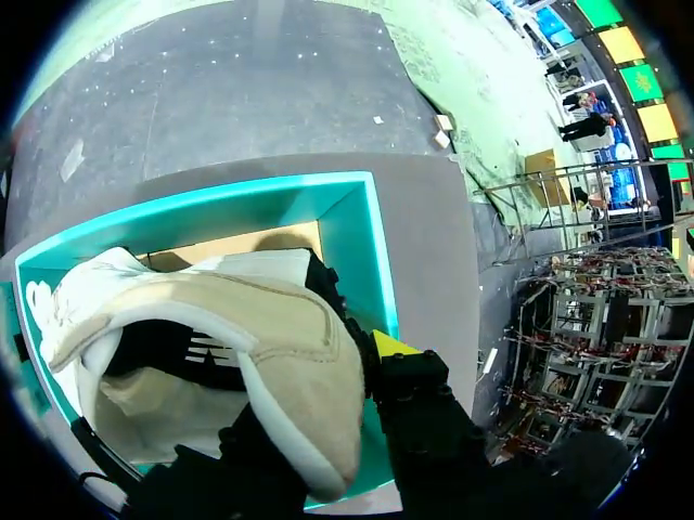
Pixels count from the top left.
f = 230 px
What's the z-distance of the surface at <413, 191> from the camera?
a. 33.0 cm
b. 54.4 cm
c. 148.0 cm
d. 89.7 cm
a
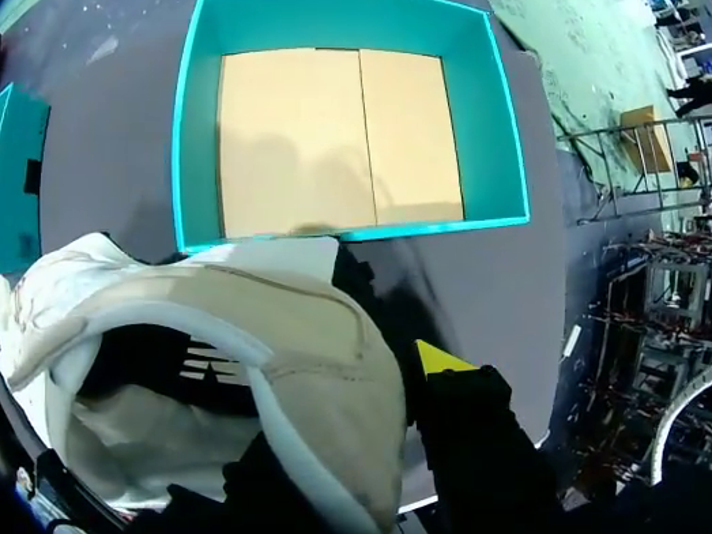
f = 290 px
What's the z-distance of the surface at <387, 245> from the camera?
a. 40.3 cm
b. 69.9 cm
a
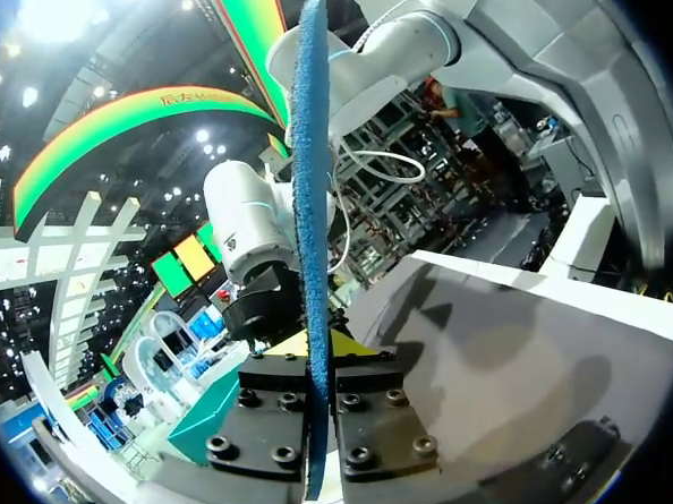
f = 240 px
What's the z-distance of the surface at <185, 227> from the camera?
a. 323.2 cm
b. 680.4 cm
b
